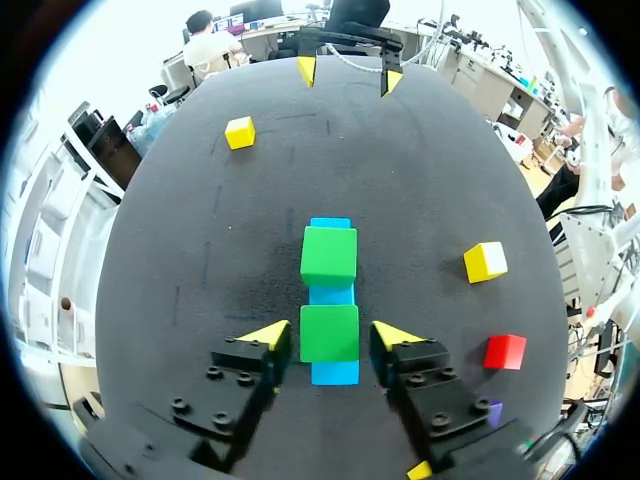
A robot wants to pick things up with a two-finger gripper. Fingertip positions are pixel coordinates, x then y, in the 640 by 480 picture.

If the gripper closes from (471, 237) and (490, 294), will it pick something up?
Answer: Yes

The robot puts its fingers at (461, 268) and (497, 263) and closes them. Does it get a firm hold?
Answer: Yes

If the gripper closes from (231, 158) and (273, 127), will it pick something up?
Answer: No

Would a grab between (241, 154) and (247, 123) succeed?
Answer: Yes

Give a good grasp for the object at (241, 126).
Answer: [[224, 142], [262, 134]]

